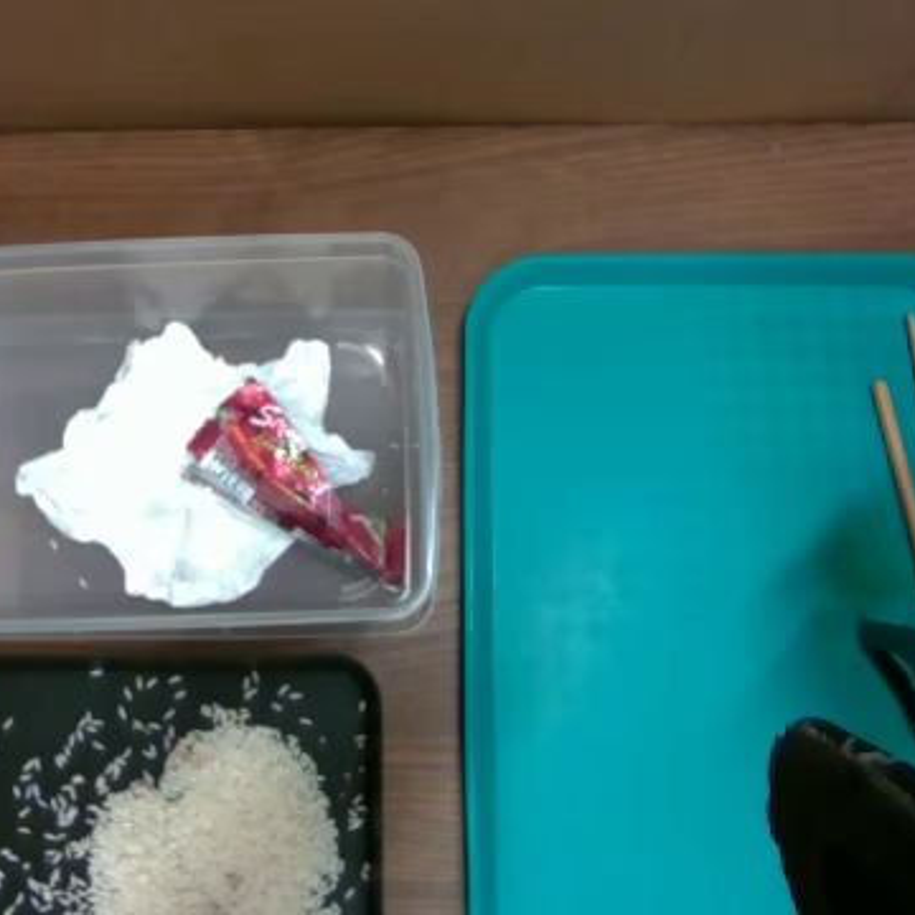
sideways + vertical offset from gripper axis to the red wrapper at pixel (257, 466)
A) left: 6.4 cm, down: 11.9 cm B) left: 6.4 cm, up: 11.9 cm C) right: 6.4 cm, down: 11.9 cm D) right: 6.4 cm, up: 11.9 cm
A
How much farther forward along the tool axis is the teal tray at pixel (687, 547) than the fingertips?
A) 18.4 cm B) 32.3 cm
B
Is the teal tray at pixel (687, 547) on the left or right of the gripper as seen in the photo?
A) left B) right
B
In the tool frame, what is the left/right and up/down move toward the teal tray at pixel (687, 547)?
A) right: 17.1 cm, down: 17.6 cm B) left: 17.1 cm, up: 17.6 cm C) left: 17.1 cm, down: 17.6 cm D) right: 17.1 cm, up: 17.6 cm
A
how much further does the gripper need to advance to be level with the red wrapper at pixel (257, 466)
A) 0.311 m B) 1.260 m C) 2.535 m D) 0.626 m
A
